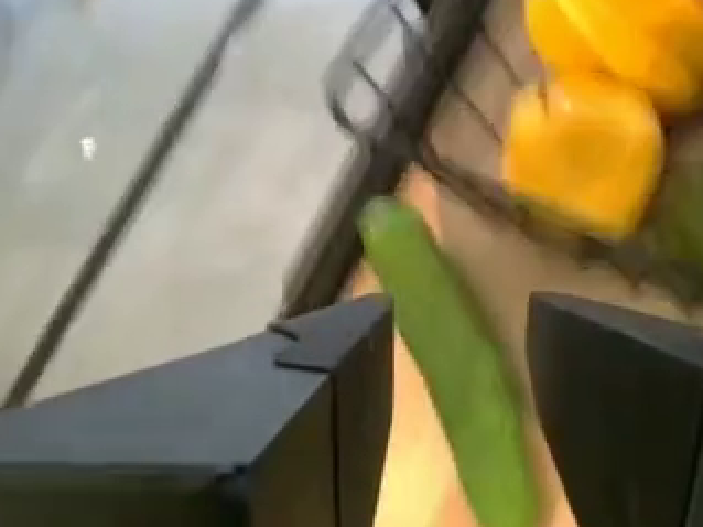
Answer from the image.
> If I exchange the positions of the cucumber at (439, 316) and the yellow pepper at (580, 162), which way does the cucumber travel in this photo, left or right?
Right
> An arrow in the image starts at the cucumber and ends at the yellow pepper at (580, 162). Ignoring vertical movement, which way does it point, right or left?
Right
